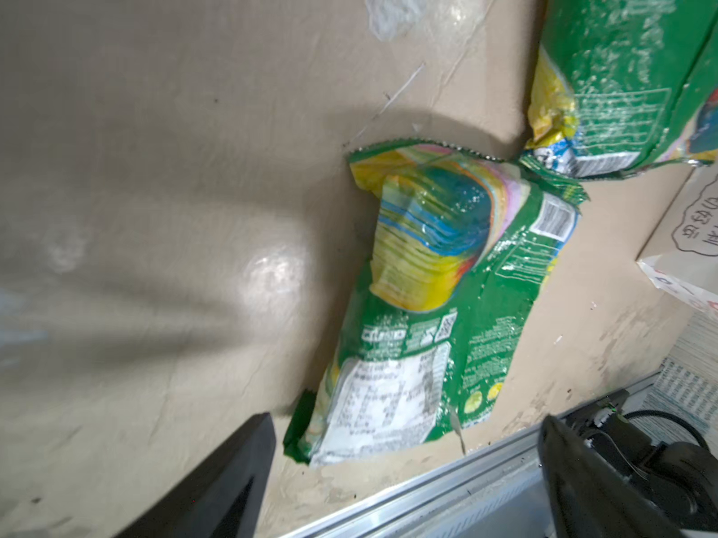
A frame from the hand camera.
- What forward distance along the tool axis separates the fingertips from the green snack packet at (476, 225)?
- About 0.041 m.
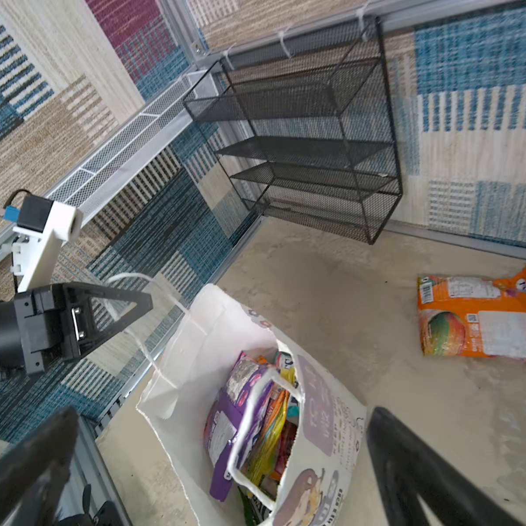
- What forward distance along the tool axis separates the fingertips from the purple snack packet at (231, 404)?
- About 0.183 m.
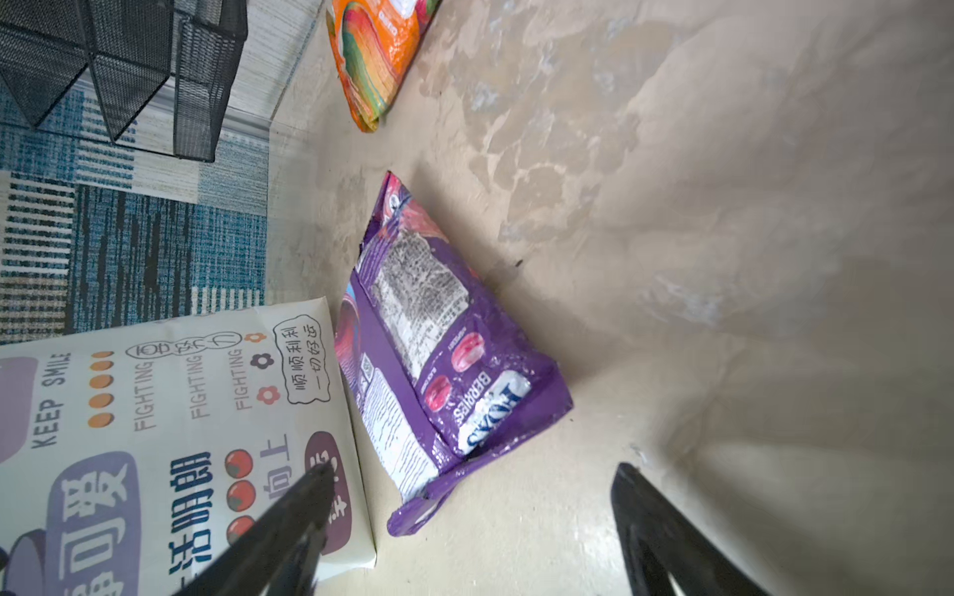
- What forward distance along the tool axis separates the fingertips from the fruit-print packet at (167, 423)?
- About 0.075 m.
